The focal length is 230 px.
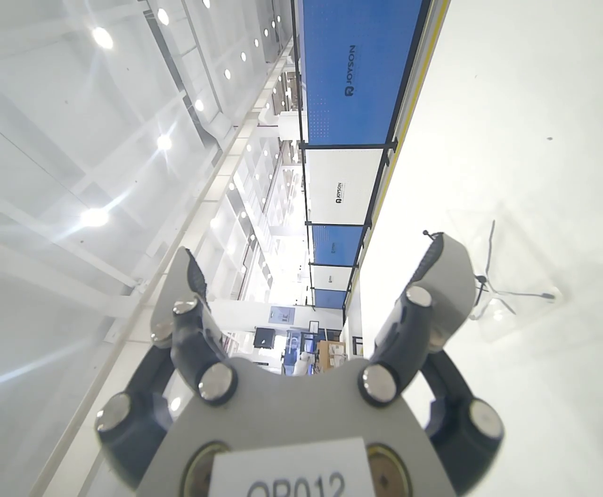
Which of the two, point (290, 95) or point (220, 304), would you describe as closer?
point (220, 304)

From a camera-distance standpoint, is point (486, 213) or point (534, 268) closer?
point (534, 268)

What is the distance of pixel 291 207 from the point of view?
25.223 ft

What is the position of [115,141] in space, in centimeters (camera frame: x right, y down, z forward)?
(-383.9, -195.2, 425.5)

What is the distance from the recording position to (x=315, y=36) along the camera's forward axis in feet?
5.674

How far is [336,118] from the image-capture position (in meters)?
2.220

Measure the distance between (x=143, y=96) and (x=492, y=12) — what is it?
6.437 metres

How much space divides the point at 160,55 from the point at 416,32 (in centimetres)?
578.8

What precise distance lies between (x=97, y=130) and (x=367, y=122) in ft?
16.058

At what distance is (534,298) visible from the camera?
155 millimetres

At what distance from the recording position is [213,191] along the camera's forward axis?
253.27 inches

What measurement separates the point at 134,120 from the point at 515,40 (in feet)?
20.646

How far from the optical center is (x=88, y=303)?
4.022 meters

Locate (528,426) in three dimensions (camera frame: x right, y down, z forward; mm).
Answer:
(166, 140, 154)

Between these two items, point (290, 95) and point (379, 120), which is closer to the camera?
point (379, 120)

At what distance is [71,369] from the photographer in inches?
151.64

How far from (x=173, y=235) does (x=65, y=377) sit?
3.357 metres

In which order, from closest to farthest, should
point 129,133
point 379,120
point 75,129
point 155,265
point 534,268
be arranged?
point 534,268 → point 379,120 → point 75,129 → point 129,133 → point 155,265

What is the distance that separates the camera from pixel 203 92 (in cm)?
613.6

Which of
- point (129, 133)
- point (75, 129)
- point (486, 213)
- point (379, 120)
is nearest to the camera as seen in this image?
point (486, 213)

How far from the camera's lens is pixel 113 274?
14.491 feet

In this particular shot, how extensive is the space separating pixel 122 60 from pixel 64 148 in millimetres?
2080

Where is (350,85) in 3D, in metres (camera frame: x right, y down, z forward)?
(0.434, -1.422, 1.984)
